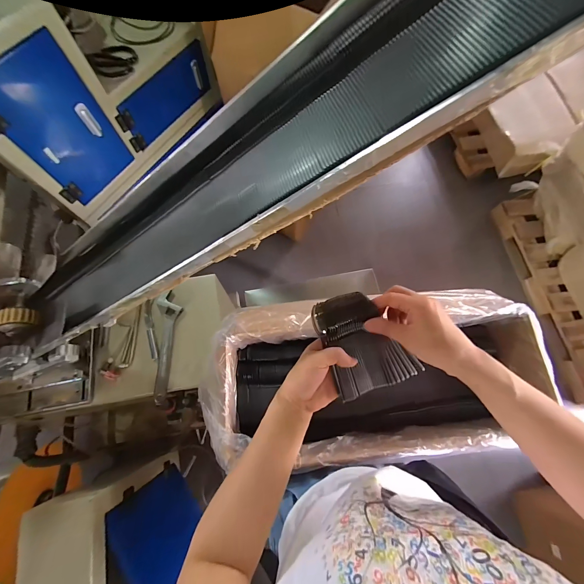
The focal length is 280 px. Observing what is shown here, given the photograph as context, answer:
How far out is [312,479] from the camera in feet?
1.62

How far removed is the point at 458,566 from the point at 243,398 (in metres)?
0.48

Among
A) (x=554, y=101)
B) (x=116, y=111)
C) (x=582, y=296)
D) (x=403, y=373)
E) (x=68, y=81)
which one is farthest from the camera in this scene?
(x=554, y=101)

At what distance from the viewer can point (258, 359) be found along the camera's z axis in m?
0.68

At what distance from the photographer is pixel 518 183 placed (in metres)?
1.58

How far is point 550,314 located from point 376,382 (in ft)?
5.20

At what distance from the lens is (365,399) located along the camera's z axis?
0.69m

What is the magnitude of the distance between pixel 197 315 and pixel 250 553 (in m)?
0.56

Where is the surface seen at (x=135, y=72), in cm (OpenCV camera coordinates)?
(-44.5, -62.7, 80.0)

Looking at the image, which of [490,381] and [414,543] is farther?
[490,381]

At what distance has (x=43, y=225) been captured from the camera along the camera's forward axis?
125.2 centimetres

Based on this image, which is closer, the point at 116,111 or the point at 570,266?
the point at 116,111

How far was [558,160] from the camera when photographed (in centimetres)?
133.8

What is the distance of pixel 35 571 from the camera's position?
581 mm

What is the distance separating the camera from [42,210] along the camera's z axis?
124.8cm

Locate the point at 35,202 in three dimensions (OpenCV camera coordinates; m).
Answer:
(-1.109, -0.387, 1.211)

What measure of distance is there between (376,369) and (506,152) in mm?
1809

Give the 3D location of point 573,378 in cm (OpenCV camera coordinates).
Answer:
(138.2, 42.3, 137.6)

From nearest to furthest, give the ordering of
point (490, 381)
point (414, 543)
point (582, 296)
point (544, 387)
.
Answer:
1. point (414, 543)
2. point (490, 381)
3. point (544, 387)
4. point (582, 296)

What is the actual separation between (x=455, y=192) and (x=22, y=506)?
2400 mm

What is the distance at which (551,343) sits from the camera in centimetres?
144.2

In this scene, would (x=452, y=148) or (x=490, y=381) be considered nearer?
(x=490, y=381)

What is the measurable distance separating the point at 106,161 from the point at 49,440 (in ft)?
2.97
